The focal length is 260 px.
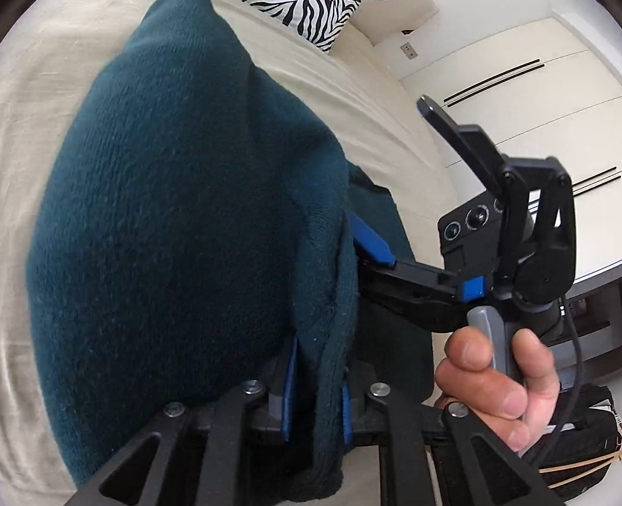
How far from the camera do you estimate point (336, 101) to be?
0.34 m

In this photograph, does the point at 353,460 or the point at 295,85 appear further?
the point at 295,85

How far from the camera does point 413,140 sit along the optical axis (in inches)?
24.19

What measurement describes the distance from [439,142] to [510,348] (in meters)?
1.85

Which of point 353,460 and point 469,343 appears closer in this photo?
point 469,343

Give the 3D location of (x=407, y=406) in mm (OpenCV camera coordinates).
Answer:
(30, 47, 66)

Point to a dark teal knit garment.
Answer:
[179, 232]

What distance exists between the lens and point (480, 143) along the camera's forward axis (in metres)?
0.08

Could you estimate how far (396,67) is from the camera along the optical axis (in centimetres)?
163.3

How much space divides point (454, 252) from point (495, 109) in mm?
1826

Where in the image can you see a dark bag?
(586, 435)

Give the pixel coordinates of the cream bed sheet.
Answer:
(40, 118)

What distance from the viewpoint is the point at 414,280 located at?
0.15 metres

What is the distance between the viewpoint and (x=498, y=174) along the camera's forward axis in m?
0.09

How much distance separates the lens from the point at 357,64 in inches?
23.10

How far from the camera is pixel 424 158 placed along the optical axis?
624 mm

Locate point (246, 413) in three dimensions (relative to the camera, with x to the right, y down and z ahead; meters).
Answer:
(-0.019, 0.047, 0.065)

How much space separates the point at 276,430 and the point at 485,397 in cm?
10.2

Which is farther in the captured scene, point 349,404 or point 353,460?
point 353,460

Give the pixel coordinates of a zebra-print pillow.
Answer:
[310, 8]

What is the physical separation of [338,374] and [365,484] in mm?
162
